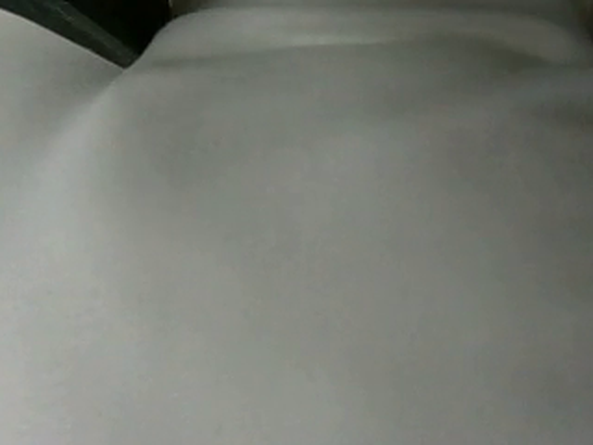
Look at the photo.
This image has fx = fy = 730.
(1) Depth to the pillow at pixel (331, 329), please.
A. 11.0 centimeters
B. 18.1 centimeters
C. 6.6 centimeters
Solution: A
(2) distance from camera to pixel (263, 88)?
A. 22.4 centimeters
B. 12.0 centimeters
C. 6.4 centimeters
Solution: B
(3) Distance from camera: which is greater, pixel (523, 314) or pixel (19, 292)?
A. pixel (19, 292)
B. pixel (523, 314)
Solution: A
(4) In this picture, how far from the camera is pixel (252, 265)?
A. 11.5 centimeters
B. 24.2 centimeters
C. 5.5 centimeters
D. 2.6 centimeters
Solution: A
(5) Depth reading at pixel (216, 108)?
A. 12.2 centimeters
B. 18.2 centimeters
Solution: A
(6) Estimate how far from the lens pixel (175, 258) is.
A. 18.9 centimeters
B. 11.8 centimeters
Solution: B
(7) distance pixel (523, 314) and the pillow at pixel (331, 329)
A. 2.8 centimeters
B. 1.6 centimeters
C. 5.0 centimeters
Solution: A
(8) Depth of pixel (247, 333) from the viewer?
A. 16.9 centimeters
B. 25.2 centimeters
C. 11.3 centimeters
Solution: C
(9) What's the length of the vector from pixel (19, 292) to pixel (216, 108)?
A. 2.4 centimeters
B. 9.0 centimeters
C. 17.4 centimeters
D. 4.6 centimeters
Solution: D
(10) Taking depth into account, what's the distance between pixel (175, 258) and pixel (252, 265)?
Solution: 1.3 centimeters
